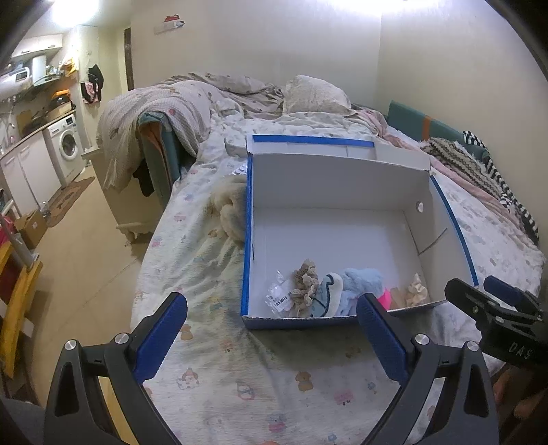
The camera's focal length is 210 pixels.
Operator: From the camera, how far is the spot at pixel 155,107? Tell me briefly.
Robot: Looks like 0.42 m.
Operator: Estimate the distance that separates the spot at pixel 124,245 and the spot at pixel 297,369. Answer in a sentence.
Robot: That's roughly 1.17 m.
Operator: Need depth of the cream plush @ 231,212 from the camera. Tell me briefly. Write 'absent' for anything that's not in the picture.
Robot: 0.36 m from the camera.
